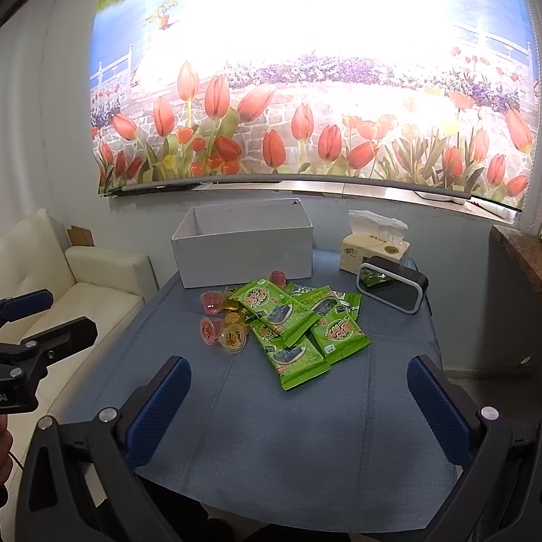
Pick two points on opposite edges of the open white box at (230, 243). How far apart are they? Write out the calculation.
Physical size: about 28.4 cm
Edge pixels: (173, 249), (313, 236)
Size in the image = sqrt((313 - 173)^2 + (249 - 236)^2) = 141 px
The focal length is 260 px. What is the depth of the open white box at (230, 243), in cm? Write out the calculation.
Depth = focal length * physical size / size in the image = 260 * 28.4 / 141 = 52.4 cm
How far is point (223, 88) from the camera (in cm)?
53.5
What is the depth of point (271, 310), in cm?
43.2
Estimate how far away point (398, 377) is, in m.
0.354
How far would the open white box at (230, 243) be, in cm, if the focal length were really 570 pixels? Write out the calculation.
Depth = focal length * physical size / size in the image = 570 * 28.4 / 141 = 114.8 cm
